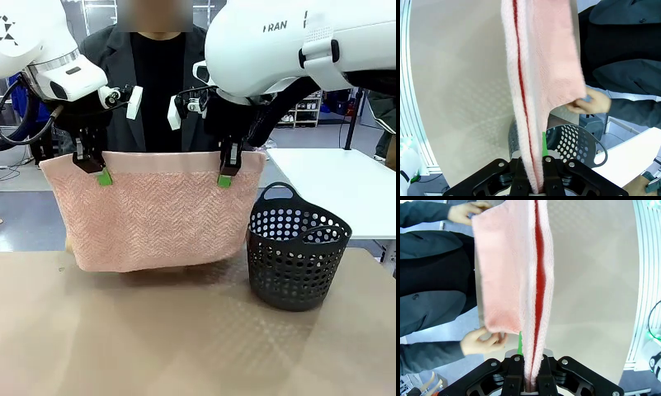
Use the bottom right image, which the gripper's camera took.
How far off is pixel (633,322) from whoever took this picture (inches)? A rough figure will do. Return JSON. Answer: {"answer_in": 17}
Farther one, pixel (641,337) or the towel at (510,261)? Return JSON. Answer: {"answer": "pixel (641,337)"}
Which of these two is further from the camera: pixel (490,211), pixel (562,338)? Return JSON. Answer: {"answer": "pixel (562,338)"}
